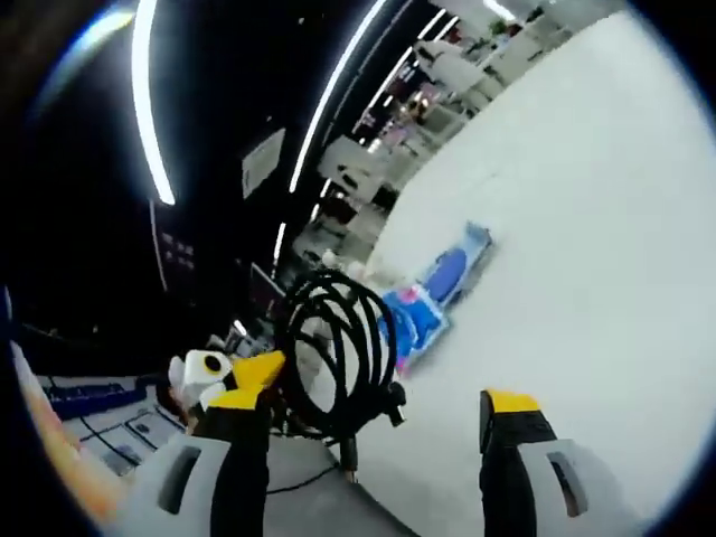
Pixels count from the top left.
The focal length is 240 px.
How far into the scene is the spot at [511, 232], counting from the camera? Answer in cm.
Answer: 27.2 centimetres.
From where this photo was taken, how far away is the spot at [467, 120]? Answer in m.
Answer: 1.972 metres.
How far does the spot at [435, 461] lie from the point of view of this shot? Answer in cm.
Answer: 18.0 centimetres.
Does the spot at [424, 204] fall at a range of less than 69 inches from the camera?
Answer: Yep.
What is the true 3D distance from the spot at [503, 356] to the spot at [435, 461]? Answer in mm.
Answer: 127 millimetres.
